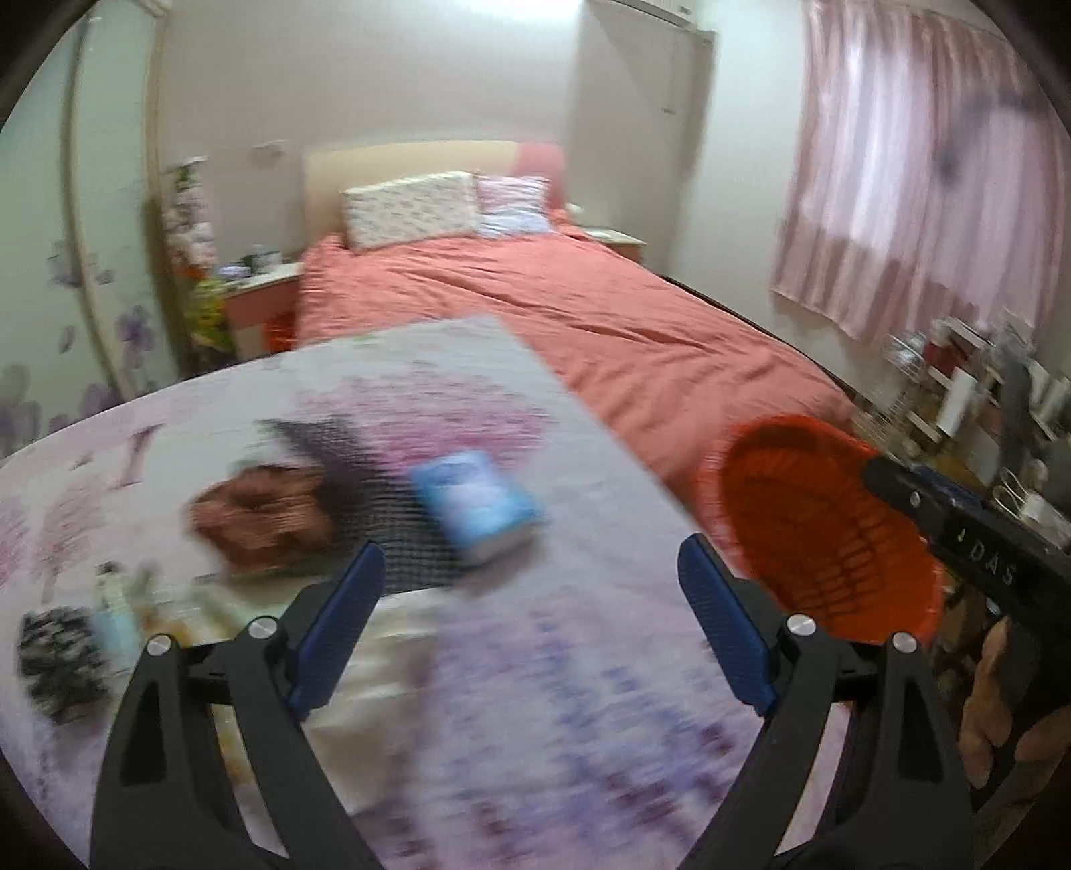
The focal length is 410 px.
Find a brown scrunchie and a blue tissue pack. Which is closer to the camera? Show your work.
Brown scrunchie: pixel (262, 516), depth ≈ 16.8 cm
Blue tissue pack: pixel (476, 506), depth ≈ 22.6 cm
Depths: 16.8 < 22.6
Answer: brown scrunchie
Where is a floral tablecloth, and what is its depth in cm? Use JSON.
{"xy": [569, 723], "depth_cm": 15.3}
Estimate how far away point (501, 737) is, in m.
0.15
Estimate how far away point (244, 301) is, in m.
1.51
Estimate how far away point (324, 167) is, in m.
1.53
